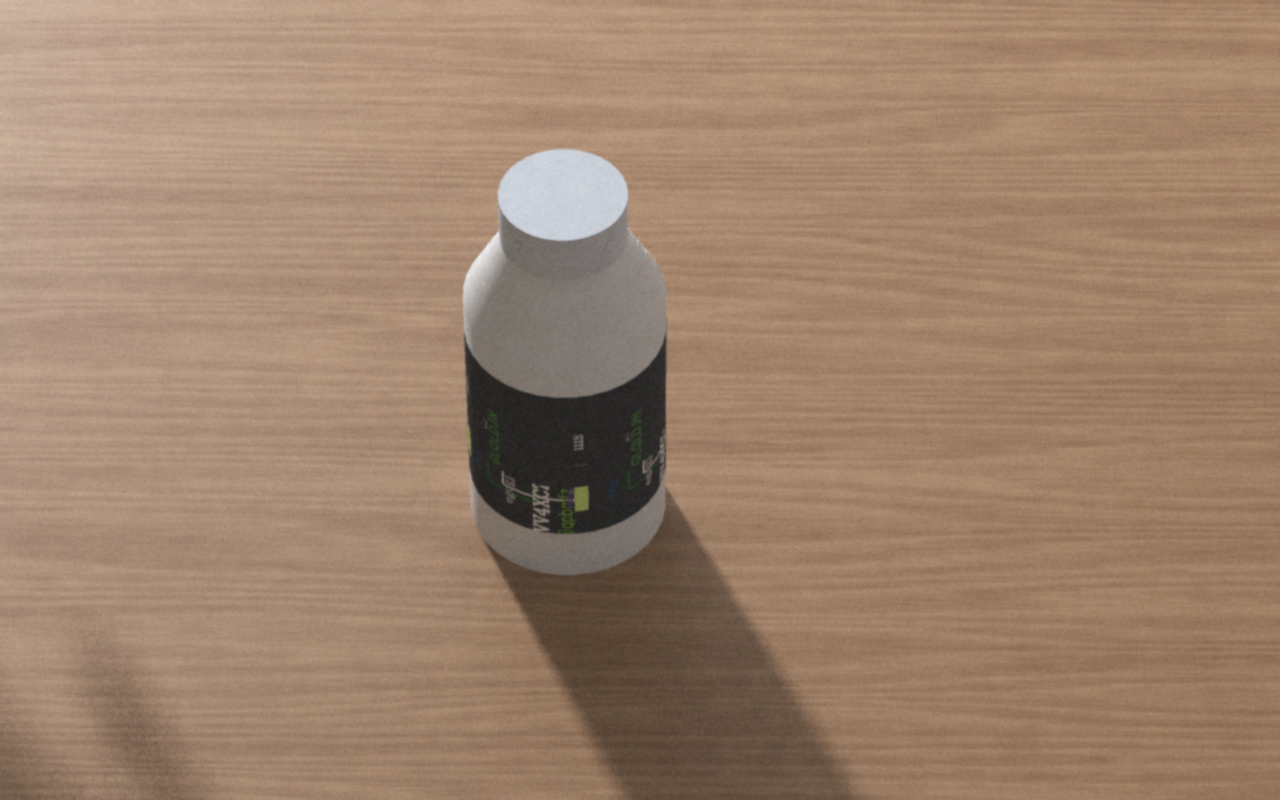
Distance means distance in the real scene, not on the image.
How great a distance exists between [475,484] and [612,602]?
0.044 metres

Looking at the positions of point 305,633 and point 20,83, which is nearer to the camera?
point 305,633

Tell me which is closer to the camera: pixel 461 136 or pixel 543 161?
pixel 543 161

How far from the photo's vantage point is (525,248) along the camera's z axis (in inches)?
44.45

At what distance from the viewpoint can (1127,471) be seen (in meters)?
1.218

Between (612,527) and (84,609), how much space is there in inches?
5.08

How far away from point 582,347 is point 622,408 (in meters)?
0.024

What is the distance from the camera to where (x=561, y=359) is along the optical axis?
1.140 metres

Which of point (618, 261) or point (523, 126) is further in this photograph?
point (523, 126)

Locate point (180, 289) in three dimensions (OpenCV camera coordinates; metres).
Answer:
(-0.118, -0.028, 1.261)

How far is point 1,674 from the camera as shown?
117.3cm

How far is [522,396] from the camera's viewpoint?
1151mm

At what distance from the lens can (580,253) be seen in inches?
44.38

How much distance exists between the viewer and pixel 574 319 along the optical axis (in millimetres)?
1137

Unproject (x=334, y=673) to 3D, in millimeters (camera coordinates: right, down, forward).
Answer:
(-73, 65, 1173)

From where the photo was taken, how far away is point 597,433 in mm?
1159

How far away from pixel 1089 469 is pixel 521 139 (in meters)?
0.185
